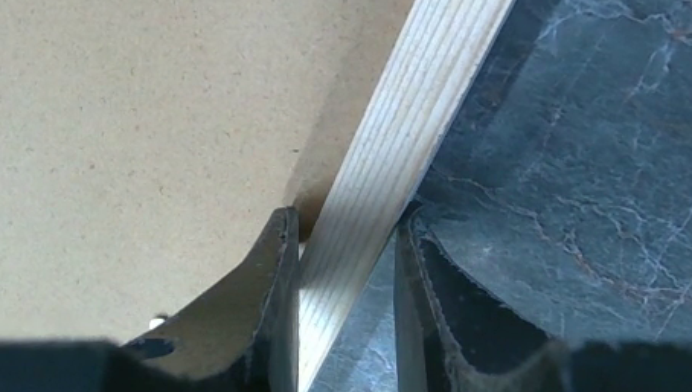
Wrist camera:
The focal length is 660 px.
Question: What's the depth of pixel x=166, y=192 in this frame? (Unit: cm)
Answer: about 16 centimeters

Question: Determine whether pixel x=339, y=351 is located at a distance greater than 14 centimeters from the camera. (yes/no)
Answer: yes

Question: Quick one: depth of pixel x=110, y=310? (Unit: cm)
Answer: about 19 centimeters

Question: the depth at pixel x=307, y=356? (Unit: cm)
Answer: about 17 centimeters

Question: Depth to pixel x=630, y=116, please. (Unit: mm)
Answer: about 129 millimeters

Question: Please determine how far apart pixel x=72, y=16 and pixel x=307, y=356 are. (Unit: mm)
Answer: about 99 millimeters

